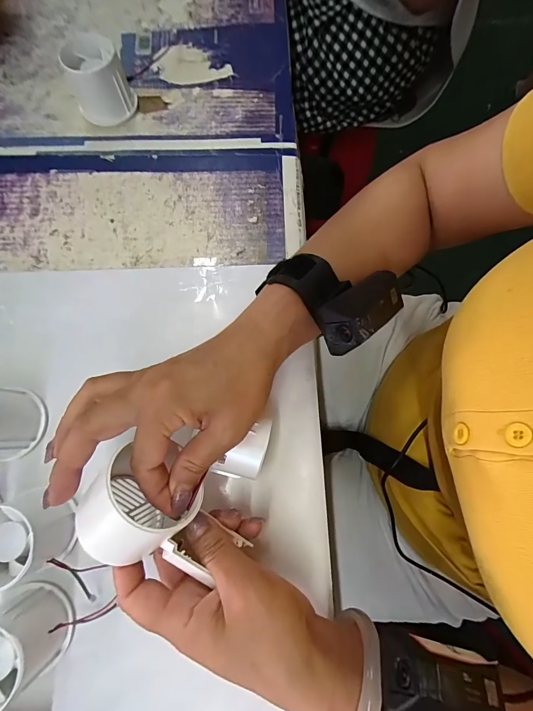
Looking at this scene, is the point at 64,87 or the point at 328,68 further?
the point at 328,68

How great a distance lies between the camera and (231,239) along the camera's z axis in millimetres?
317

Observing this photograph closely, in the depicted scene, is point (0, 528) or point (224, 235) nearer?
point (0, 528)

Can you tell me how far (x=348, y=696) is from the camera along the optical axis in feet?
0.585

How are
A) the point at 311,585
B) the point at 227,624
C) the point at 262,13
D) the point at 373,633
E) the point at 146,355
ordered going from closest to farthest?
the point at 227,624 → the point at 373,633 → the point at 311,585 → the point at 146,355 → the point at 262,13

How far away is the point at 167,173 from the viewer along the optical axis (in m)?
0.331

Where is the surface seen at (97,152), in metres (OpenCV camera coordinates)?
(-0.170, -0.205, 0.333)

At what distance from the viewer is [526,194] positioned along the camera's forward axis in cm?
20.1

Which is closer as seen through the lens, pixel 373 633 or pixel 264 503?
pixel 373 633

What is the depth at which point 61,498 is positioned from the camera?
18.8 cm

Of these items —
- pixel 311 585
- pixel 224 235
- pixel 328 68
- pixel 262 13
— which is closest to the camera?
pixel 311 585

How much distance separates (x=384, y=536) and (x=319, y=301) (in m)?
0.299

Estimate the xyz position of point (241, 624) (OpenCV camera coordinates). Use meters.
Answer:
(-0.013, 0.143, 0.176)

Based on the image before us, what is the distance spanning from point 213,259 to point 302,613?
276 millimetres

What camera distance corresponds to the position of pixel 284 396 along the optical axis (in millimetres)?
283

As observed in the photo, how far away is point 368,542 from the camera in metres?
0.373

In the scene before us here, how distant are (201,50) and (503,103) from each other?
1.607 meters

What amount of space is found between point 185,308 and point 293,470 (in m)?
0.168

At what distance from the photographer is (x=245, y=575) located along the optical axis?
0.629 ft

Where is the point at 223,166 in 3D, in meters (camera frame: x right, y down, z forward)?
(-0.043, -0.191, 0.334)

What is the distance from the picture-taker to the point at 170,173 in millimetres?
332

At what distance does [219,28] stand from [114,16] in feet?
0.404

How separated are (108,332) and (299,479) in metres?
0.207
